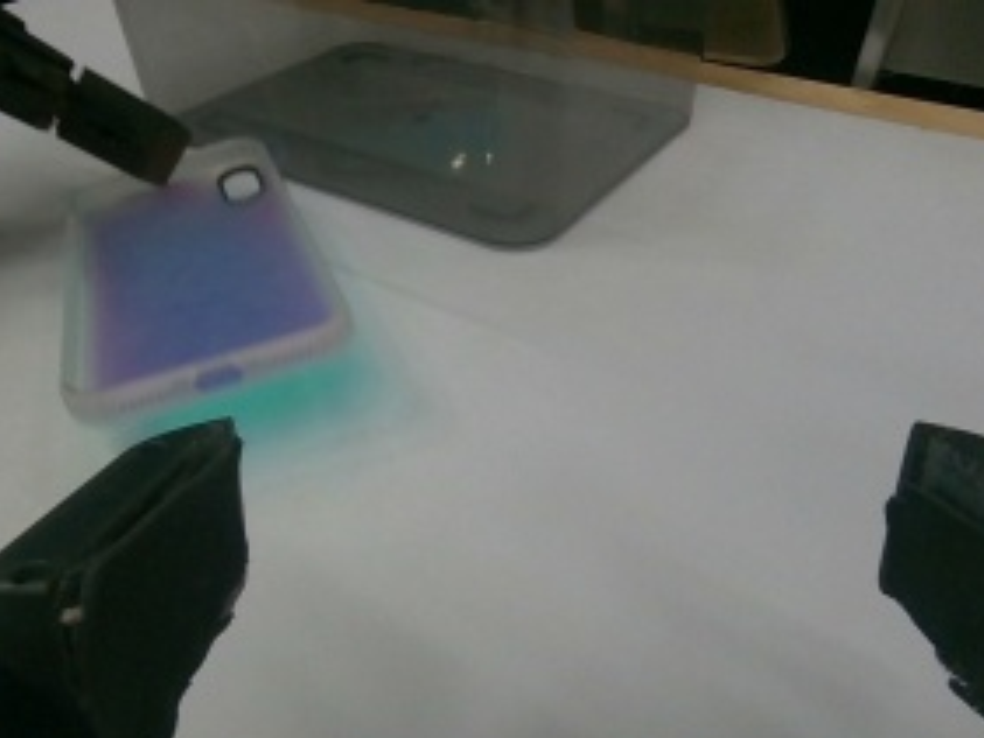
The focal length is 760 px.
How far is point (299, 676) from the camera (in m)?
0.163
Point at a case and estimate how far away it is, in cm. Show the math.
Pixel: (201, 281)
Endpoints: (63, 327), (311, 231)
Apparent size = sqrt((311 - 63)**2 + (327 - 231)**2) = 266 px
True size ~ 7.9 cm
Distance from the camera = focal length * true size / apparent size = 760 * 7.9 / 266 = 22.6 cm
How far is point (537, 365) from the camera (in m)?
0.237
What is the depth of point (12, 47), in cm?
25.0
